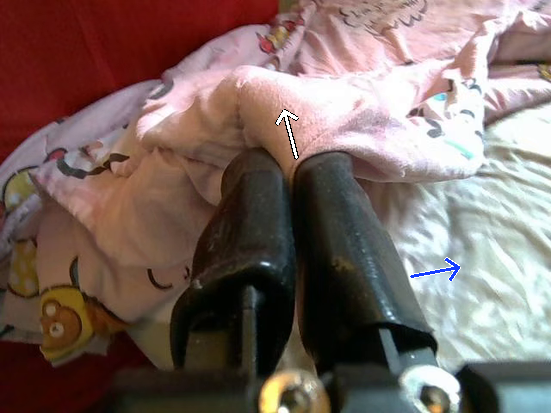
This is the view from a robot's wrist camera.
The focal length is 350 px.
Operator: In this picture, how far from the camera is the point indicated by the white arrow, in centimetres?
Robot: 8.3 cm
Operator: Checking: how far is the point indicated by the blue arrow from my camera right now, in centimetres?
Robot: 36.3 cm
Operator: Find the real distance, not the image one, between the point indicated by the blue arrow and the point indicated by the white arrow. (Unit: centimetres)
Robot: 35.5 cm
